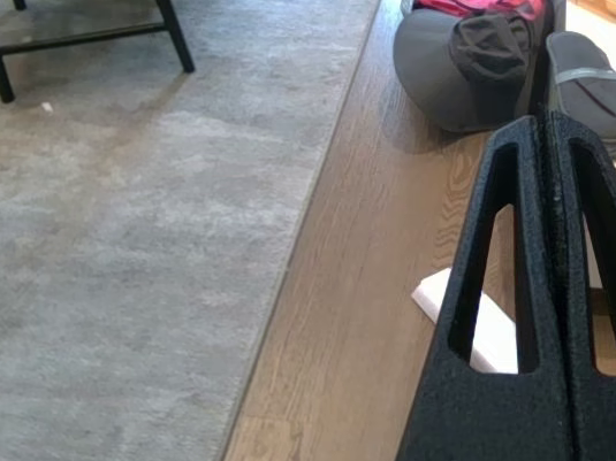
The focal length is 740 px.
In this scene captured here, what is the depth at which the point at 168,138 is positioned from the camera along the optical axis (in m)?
1.718

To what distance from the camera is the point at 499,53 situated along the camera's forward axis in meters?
1.483

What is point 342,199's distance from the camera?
1550 mm

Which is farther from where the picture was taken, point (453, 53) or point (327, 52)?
point (327, 52)

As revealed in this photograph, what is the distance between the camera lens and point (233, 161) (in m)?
1.656

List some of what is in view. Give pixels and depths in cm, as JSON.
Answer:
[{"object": "floor", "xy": [341, 304], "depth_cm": 139.1}]

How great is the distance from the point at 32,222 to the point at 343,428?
0.769 meters

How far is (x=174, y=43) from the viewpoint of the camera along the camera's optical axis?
1799 mm

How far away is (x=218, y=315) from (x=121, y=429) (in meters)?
0.239

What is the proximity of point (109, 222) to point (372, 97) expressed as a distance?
24.68 inches

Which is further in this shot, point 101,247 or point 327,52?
point 327,52

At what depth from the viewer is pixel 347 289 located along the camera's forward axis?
141.2 centimetres

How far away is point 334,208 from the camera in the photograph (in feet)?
5.050

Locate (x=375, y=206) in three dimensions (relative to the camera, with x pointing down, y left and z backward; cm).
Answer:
(-5.0, -13.9, -153.2)

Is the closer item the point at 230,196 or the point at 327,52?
the point at 230,196

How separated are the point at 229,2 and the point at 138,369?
42.55 inches

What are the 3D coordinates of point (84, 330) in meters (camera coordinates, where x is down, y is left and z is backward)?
(0.170, 0.377, -1.426)

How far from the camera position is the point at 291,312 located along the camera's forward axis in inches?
54.90
